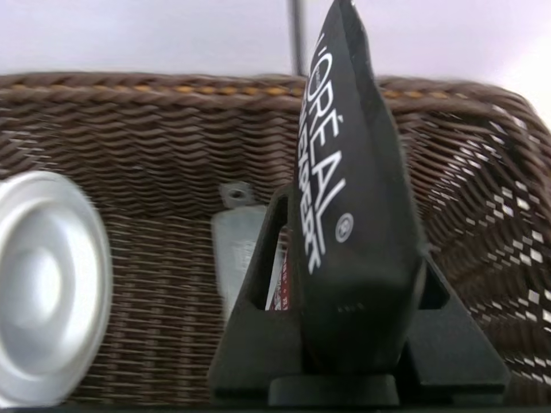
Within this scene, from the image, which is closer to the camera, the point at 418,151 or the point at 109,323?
the point at 418,151

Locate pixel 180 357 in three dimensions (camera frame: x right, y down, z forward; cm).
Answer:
(-5.4, 8.7, 21.6)

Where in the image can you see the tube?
(355,229)

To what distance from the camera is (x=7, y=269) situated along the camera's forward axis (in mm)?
157

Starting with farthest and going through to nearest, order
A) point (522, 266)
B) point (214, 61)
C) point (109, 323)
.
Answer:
point (109, 323)
point (214, 61)
point (522, 266)

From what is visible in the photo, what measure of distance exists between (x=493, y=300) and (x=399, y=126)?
0.305 feet

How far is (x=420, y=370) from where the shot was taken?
0.067 metres

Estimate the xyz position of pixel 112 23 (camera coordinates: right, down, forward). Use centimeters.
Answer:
(-6.7, -7.6, 15.8)

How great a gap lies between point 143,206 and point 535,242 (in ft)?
0.710

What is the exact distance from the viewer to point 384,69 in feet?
0.541

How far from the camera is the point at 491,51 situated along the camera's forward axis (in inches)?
5.93

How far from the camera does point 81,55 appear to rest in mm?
175

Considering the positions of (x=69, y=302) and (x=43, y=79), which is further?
(x=69, y=302)

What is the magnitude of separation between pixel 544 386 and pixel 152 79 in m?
0.206

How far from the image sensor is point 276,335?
76mm

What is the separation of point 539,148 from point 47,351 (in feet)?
0.773

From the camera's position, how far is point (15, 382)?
5.84 inches

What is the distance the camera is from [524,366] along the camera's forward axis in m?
0.142
